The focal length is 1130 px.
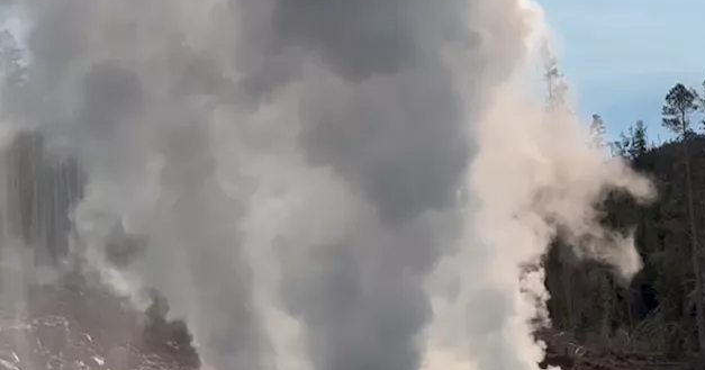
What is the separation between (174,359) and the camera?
26.7 meters

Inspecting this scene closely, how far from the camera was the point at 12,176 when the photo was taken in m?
47.2

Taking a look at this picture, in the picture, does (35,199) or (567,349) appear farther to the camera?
(35,199)

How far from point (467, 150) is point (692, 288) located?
22037 mm

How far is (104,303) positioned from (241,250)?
48.7 feet

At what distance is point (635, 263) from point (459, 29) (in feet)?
74.7

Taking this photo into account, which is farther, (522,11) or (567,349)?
(567,349)

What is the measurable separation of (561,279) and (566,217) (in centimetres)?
1217

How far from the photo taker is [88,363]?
23.7m

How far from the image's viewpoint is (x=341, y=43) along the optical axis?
608 inches

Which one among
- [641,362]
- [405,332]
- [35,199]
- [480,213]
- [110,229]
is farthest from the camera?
[35,199]

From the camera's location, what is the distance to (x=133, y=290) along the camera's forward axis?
31.2 metres

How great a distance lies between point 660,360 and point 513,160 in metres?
10.8

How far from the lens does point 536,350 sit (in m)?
20.7

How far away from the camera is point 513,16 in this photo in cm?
1771

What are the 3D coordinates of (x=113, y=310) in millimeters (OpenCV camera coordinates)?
(-6307, 3316, 29828)

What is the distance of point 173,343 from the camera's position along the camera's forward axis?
28.3m

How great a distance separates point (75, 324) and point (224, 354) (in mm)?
12660

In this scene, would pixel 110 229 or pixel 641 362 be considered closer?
pixel 641 362

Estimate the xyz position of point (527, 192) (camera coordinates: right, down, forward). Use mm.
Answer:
(3312, 148, 21323)

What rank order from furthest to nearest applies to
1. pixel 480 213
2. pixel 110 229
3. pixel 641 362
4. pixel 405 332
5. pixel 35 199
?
pixel 35 199 → pixel 110 229 → pixel 641 362 → pixel 480 213 → pixel 405 332

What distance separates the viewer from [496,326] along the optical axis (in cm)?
1843

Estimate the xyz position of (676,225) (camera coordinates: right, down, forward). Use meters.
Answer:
(9.31, 1.16, 32.44)
